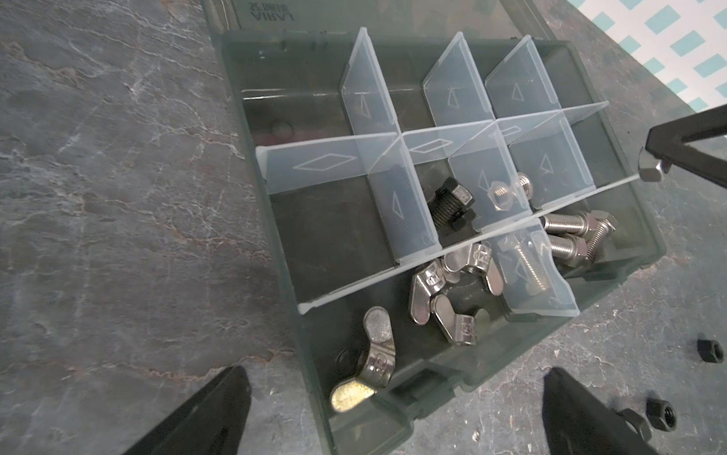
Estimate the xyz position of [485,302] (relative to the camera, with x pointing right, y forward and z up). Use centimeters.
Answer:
(9.0, 21.2, -5.1)

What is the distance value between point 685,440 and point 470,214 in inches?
11.44

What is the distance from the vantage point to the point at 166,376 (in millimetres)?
154

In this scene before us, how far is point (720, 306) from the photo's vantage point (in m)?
0.32

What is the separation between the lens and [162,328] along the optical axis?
157 millimetres

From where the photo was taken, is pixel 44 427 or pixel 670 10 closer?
pixel 44 427

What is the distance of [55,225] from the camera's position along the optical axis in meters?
0.15

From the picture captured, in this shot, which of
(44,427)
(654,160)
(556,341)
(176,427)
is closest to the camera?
(176,427)

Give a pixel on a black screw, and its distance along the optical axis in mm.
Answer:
[449, 207], 199 mm

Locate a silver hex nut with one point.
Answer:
(650, 170)

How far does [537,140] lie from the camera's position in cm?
23.2

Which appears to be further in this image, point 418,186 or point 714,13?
point 714,13

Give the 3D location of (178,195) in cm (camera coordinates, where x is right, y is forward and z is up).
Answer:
(-10.0, 17.3, 1.7)

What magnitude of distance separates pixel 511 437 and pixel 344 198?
0.19m

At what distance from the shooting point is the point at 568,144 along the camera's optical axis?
210 millimetres

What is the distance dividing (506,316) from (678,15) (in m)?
0.51

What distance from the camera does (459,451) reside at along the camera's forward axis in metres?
0.19

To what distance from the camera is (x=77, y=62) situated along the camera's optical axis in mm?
173

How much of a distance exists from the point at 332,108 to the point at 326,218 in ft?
0.25
